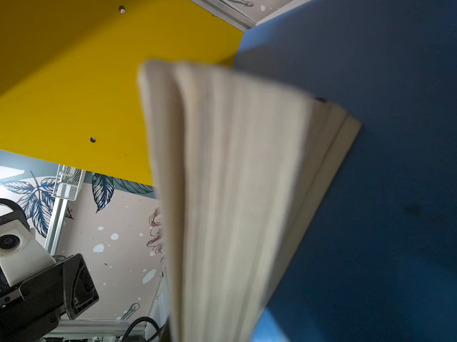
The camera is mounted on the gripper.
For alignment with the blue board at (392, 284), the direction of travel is right.
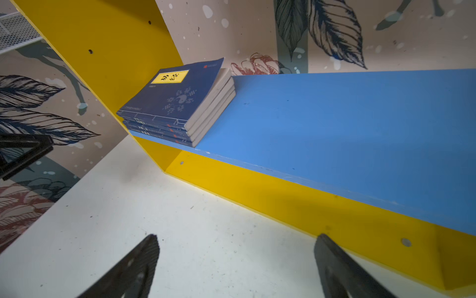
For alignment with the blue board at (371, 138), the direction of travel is right.
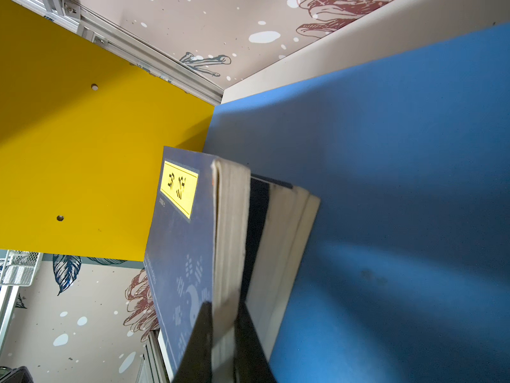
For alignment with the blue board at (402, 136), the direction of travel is right.
